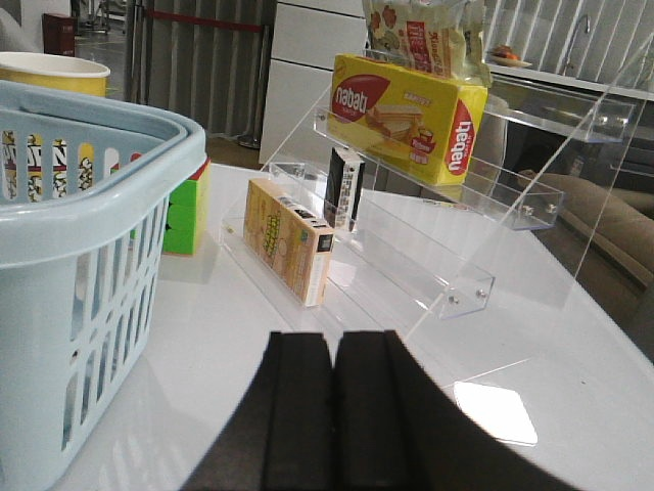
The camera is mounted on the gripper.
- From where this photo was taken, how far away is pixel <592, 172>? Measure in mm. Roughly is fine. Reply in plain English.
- The picture puts pixel <592, 172> at a depth of 411 millimeters.
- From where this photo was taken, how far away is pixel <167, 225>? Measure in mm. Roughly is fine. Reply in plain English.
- The picture puts pixel <167, 225> at a depth of 552 millimeters.
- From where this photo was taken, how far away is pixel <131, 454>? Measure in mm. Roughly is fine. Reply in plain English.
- The picture puts pixel <131, 454> at a depth of 317 millimeters.
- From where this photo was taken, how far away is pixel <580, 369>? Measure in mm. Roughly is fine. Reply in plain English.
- The picture puts pixel <580, 369> at a depth of 492 millimeters.
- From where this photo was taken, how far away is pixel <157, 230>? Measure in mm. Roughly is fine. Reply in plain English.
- The picture puts pixel <157, 230> at a depth of 344 millimeters.
